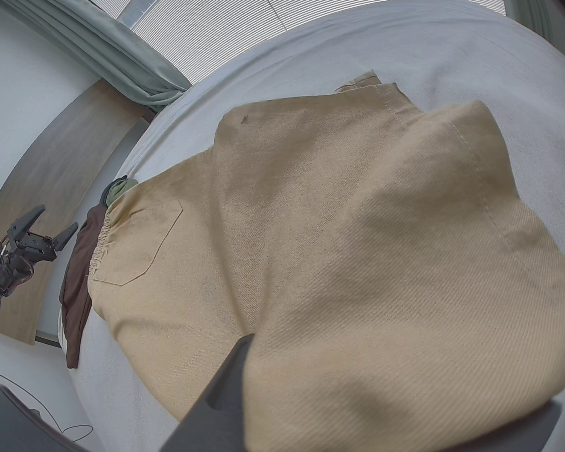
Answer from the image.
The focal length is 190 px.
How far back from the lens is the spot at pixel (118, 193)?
34.9 cm.
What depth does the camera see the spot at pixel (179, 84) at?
91.0 cm.
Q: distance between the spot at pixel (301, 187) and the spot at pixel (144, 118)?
140.8 cm.
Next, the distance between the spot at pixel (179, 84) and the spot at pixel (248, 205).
130.6 cm.
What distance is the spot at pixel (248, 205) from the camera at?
14.8 cm.
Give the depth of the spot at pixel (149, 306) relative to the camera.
13.7 cm.
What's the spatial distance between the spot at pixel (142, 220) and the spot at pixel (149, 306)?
15.9 cm.
